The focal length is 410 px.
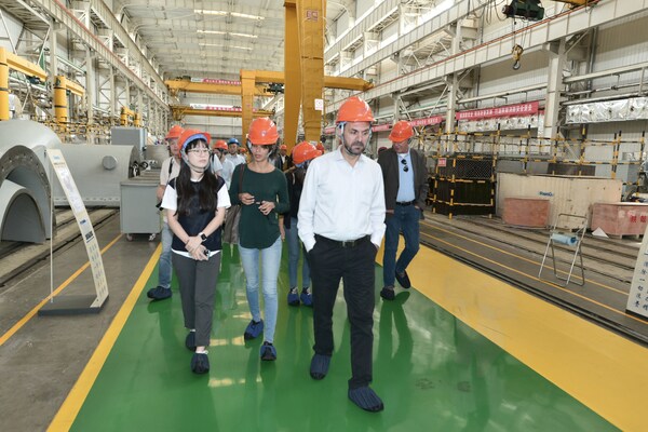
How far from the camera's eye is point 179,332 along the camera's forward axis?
12.7 feet

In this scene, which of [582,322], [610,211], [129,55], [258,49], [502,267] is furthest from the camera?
[258,49]

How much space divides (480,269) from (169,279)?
14.8ft

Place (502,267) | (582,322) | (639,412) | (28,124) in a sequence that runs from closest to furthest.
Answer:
(639,412)
(582,322)
(502,267)
(28,124)

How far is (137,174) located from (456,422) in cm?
1115

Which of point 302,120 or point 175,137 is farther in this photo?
point 302,120

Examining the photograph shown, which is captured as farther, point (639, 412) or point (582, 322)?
point (582, 322)

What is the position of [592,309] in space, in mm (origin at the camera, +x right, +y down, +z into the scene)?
(3067, 1067, 4734)

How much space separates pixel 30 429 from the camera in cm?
246

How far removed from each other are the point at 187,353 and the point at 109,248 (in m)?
4.27

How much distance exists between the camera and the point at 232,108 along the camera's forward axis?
4566 centimetres

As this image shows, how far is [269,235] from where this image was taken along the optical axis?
128 inches

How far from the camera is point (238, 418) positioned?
8.61 ft

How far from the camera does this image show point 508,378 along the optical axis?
127 inches

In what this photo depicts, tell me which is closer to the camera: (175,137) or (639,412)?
(639,412)

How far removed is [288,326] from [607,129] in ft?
50.6

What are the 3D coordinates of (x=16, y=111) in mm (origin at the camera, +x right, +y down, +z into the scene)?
(-10417, -3533, 14047)

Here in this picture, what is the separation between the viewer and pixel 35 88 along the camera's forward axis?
16516mm

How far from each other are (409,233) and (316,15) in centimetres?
719

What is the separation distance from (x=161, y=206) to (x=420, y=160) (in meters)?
3.08

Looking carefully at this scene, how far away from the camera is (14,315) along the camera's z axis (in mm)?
4133

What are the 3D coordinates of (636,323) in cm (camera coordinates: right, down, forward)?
(328, 113, 435)

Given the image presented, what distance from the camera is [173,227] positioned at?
2.94 meters
